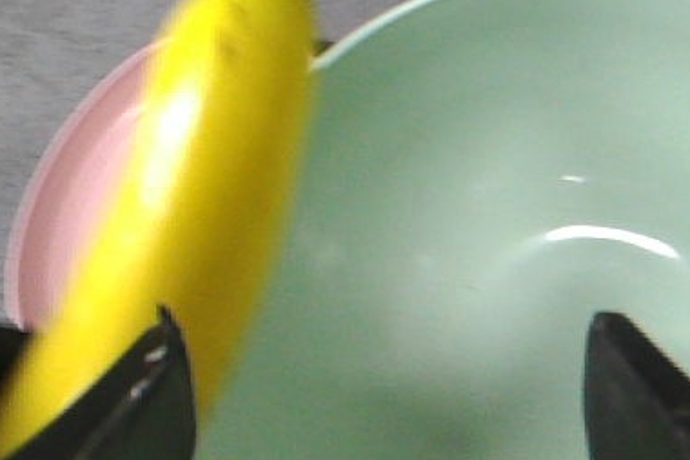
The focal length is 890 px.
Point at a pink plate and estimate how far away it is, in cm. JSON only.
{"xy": [60, 211], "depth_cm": 48.4}
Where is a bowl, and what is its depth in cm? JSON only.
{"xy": [552, 144], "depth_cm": 29.4}
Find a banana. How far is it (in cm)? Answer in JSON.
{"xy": [189, 231], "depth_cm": 18.3}
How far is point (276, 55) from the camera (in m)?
0.192
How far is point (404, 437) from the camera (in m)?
0.294
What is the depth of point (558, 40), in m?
0.271
